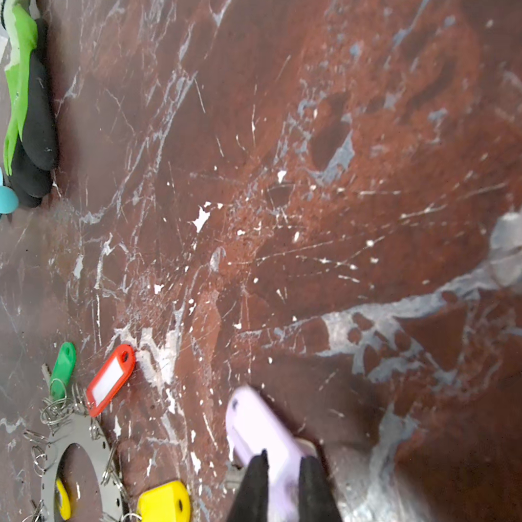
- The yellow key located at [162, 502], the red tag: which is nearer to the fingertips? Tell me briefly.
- the yellow key
